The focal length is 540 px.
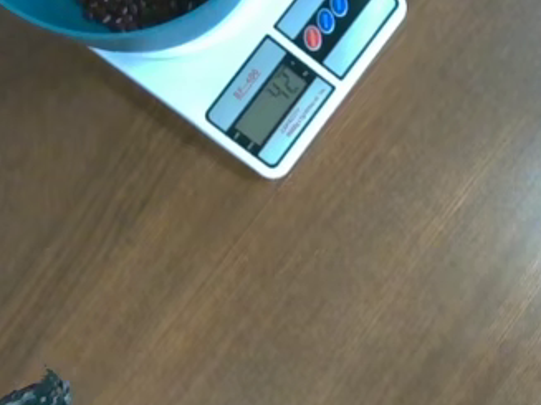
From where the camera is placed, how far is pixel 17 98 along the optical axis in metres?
0.382

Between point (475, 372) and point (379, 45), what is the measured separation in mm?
226

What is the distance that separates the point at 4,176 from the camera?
375 mm

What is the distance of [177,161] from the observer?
0.368m

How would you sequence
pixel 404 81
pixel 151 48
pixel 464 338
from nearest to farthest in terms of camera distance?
1. pixel 151 48
2. pixel 464 338
3. pixel 404 81

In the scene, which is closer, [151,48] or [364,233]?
[151,48]

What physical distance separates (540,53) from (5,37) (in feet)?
1.203

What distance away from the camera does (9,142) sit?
0.378 m

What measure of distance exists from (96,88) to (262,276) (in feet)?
0.554

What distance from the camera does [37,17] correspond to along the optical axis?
0.294m

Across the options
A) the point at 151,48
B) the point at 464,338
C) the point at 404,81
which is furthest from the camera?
the point at 404,81

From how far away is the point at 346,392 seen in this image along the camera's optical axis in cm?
34.1

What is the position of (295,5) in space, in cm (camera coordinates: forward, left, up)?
(35.4, -1.7, 12.7)

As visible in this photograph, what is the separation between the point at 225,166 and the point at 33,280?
0.145 meters

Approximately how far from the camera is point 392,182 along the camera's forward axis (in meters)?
0.357

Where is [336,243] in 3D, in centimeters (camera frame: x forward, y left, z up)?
(35.4, -4.5, -2.8)

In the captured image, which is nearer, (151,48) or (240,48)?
(151,48)

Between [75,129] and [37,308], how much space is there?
0.393ft

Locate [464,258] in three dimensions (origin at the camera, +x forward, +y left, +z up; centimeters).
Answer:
(34.7, -13.0, -3.8)

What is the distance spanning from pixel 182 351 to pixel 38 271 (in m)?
0.107

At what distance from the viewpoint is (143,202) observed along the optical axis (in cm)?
36.6

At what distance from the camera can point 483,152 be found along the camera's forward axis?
13.99 inches

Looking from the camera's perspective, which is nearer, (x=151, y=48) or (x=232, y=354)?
(x=151, y=48)
